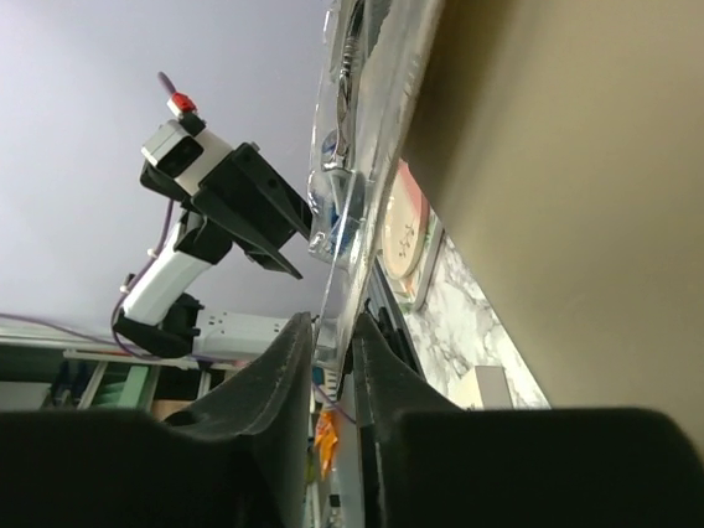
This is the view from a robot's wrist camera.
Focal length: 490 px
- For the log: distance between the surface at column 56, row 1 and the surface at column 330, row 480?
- 117.2 cm
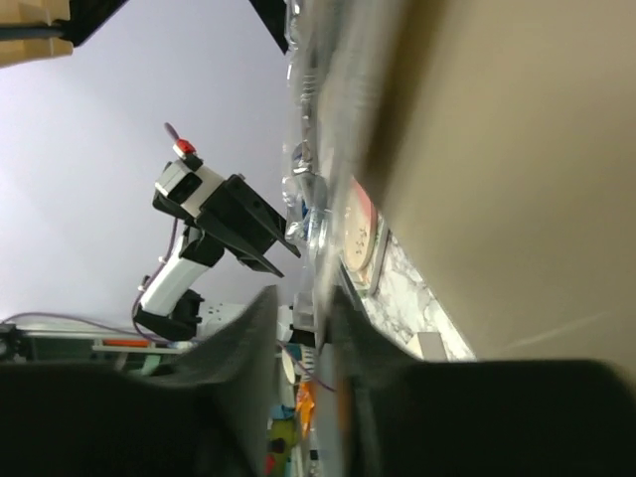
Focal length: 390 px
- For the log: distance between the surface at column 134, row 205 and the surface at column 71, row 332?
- 43.6 cm
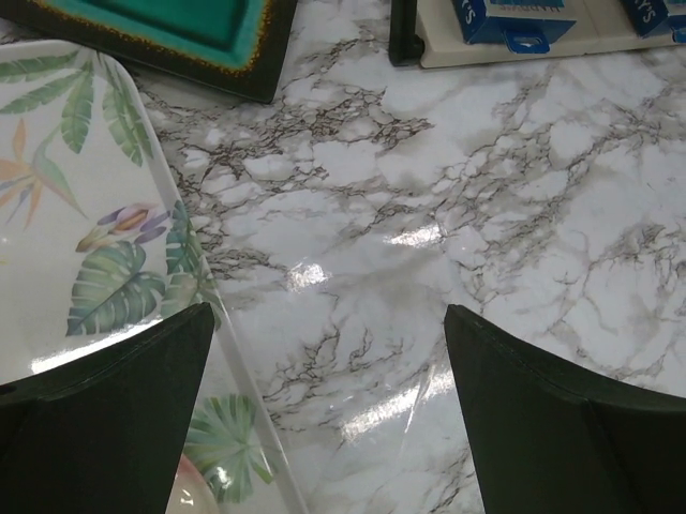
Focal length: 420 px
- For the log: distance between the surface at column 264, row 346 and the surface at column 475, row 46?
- 33.7 cm
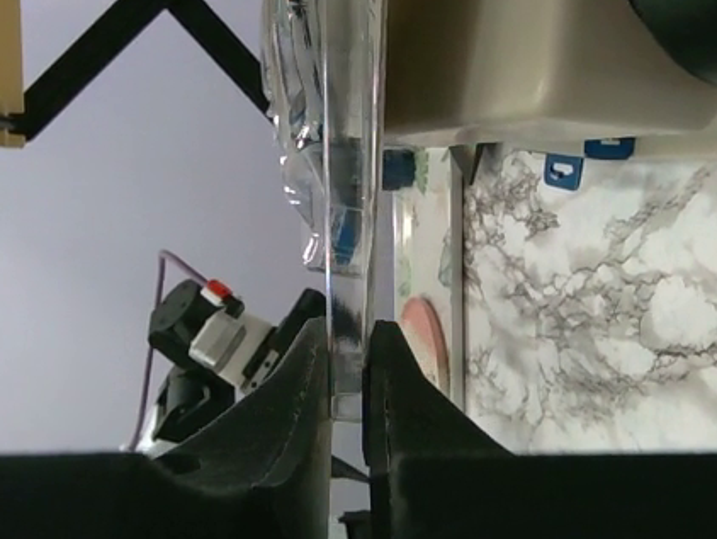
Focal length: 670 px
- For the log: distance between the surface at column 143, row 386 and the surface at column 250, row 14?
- 61.8 cm
